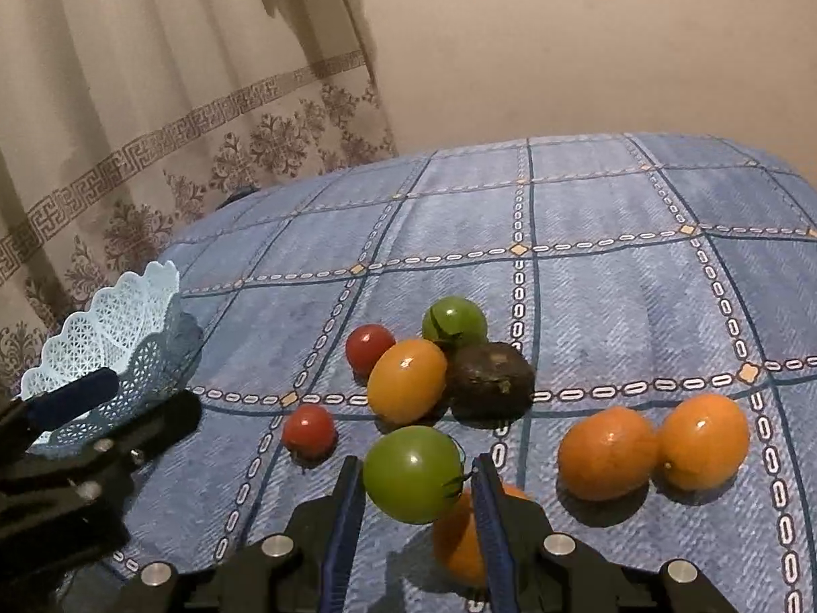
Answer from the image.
I want to know how far the green tomato @ (412, 471) is from the camera.
a: 19 mm
b: 33 mm
c: 107 mm
d: 60 mm
c
Estimate the distance from the camera to the blue checked cloth.
a: 406 mm
b: 72 mm
c: 228 mm
d: 128 mm
c
Work out whether the green fruit @ (453, 322) or the large orange @ (457, 550) is the more distant one.
a: the large orange
b: the green fruit
b
how far the large orange @ (457, 550) from the green fruit @ (453, 322)
a: 116 mm
b: 59 mm
a
Tell me the distance between the blue checked cloth @ (651, 271) and the green tomato @ (412, 471).
a: 119 mm
b: 210 mm
b
